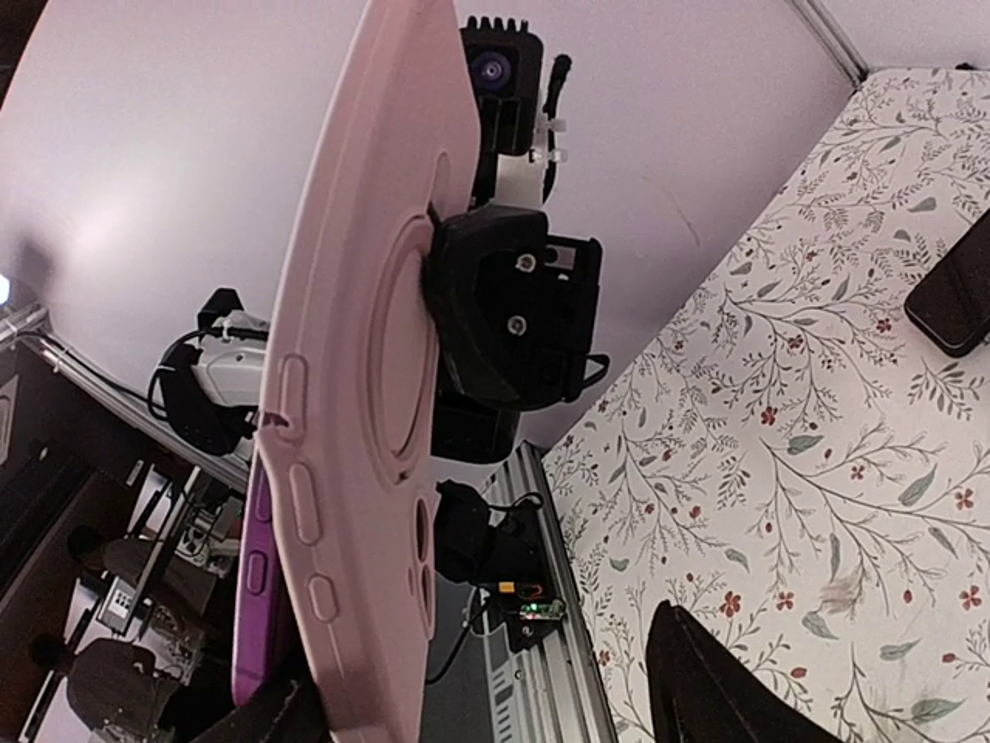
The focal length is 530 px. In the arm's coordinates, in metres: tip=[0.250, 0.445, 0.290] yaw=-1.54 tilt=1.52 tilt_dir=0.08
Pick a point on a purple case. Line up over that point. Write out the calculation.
Purple case: pixel (266, 635)
Spot straight below the gripper: (504, 638)
Gap right in the picture ≈ -0.005 m
Gap up in the picture ≈ -0.016 m
Picture right, in the arm's axes = (cos(yaw), sin(yaw)) = (cos(-1.54), sin(-1.54)) = (0.031, -1.000)
Picture up, in the arm's axes = (-sin(yaw), cos(yaw)) = (1.000, 0.031)
Move = gap right × picture right + gap up × picture up = -0.005 × (0.031, -1.000) + (-0.016) × (1.000, 0.031) = (-0.016, 0.005) m
New position = tip + move = (0.250, 0.445) + (-0.016, 0.005) = (0.234, 0.450) m
Distance to move = √((-0.016)² + 0.005²) = 0.017 m
Lined up to begin with (within 0.02 m)? 0.017 < 0.02, so yes
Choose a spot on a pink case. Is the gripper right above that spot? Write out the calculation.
Pink case: pixel (351, 344)
Spot straight below the gripper: (504, 638)
Gap right in the picture ≈ 0.029 m, after correcting for the viewing angle (in raw pixels, the point is left of the landing spot)
Gap up in the picture ≈ 0.015 m
Picture right, in the arm's axes = (cos(yaw), sin(yaw)) = (cos(-1.54), sin(-1.54)) = (0.031, -1.000)
Picture up, in the arm's axes = (-sin(yaw), cos(yaw)) = (1.000, 0.031)
Move = gap right × picture right + gap up × picture up = 0.029 × (0.031, -1.000) + 0.015 × (1.000, 0.031) = (0.016, -0.029) m
New position = tip + move = (0.250, 0.445) + (0.016, -0.029) = (0.266, 0.416) m
Distance to move = √(0.016² + (-0.029)²) = 0.033 m
Lined up (within 0.02 m)? 0.033 ≥ 0.02, so no
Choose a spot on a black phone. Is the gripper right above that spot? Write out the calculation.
Black phone: pixel (947, 305)
Spot straight below the gripper: (504, 638)
Gap right in the picture ≈ 0.200 m
Gap up in the picture ≈ 0.213 m
Picture right, in the arm's axes = (cos(yaw), sin(yaw)) = (cos(-1.54), sin(-1.54)) = (0.031, -1.000)
Picture up, in the arm's axes = (-sin(yaw), cos(yaw)) = (1.000, 0.031)
Move = gap right × picture right + gap up × picture up = 0.200 × (0.031, -1.000) + 0.213 × (1.000, 0.031) = (0.219, -0.193) m
New position = tip + move = (0.250, 0.445) + (0.219, -0.193) = (0.469, 0.252) m
Distance to move = √(0.219² + (-0.193)²) = 0.292 m
Lined up (within 0.02 m)? 0.292 ≥ 0.02, so no
